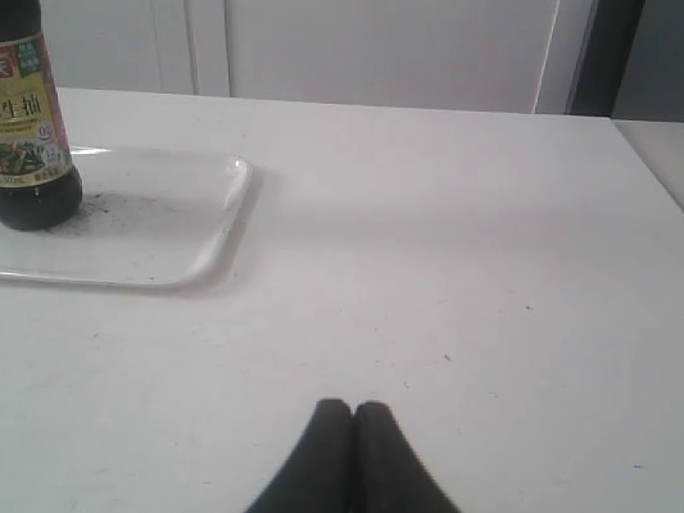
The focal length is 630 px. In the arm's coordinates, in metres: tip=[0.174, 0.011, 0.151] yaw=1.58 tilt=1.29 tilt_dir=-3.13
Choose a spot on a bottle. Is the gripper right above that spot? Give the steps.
Bottle: pixel (1, 82)
Spot straight below the gripper: below the picture
Gap right in the picture ≈ -0.217 m
Gap up in the picture ≈ 0.319 m
Picture right, in the arm's axes = (cos(yaw), sin(yaw)) = (cos(1.58), sin(1.58)) = (-0.009, 1.000)
Picture up, in the arm's axes = (-sin(yaw), cos(yaw)) = (-1.000, -0.009)
Move = gap right * picture right + gap up * picture up = -0.217 * (-0.009, 1.000) + 0.319 * (-1.000, -0.009) = (-0.317, -0.220) m
Target = tip + move = (0.174, 0.011) + (-0.317, -0.220) = (-0.143, -0.209) m
Distance to move = sqrt((-0.317)^2 + (-0.220)^2) = 0.386 m
Lined up (within 0.02 m)? 0.386 >= 0.02, so no
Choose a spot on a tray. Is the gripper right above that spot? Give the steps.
Tray: pixel (155, 217)
Spot straight below the gripper: below the picture
Gap right in the picture ≈ -0.147 m
Gap up in the picture ≈ 0.341 m
Picture right, in the arm's axes = (cos(yaw), sin(yaw)) = (cos(1.58), sin(1.58)) = (-0.009, 1.000)
Picture up, in the arm's axes = (-sin(yaw), cos(yaw)) = (-1.000, -0.009)
Move = gap right * picture right + gap up * picture up = -0.147 * (-0.009, 1.000) + 0.341 * (-1.000, -0.009) = (-0.340, -0.150) m
Target = tip + move = (0.174, 0.011) + (-0.340, -0.150) = (-0.166, -0.139) m
Distance to move = sqrt((-0.340)^2 + (-0.150)^2) = 0.372 m
Lined up (within 0.02 m)? 0.372 >= 0.02, so no
